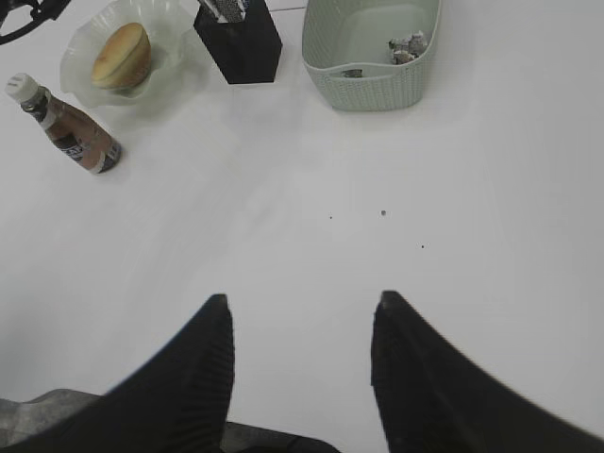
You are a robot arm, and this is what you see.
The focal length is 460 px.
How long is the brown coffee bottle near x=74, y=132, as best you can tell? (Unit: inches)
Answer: Around 6.6 inches.
